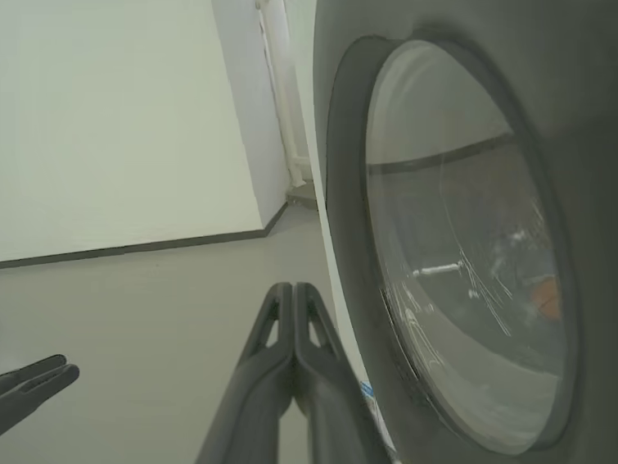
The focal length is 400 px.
distance from camera to the spot at (77, 121) (feet) ... 6
the spot at (148, 180) camera depth (feet) ... 6
the spot at (137, 74) z-depth (feet) ... 5
more distant: the spot at (83, 220) or the spot at (65, 38) ... spot at (83, 220)
camera range to the spot at (226, 156) (feet) ... 6
the spot at (133, 78) depth (from camera) (feet) ... 5
point-to-point distance the spot at (77, 121)–the spot at (65, 38) (feet) ... 1
